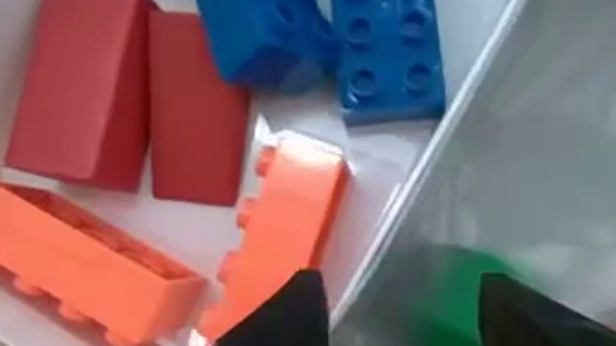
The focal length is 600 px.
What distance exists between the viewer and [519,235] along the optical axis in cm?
18.7

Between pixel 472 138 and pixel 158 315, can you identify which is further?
pixel 472 138

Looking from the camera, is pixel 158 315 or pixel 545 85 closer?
pixel 158 315

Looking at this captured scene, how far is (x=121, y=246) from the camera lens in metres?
0.183

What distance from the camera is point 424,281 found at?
18.9cm

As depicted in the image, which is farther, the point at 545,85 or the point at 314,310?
the point at 545,85

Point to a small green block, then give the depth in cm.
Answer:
(453, 310), 17.2 cm

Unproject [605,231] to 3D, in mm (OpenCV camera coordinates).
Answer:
(95, 19, 183)

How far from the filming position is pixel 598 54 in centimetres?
19.1

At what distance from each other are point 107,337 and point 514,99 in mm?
144

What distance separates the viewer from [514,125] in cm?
19.2

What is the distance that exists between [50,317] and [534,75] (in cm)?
16.6

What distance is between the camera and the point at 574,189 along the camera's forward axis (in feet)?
0.612

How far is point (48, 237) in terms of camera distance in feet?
0.577

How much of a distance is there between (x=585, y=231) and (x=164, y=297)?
130 millimetres

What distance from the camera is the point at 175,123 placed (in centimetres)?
19.1

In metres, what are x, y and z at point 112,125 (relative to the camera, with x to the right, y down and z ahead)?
(-0.058, -0.014, 0.184)

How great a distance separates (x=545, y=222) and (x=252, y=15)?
0.361ft
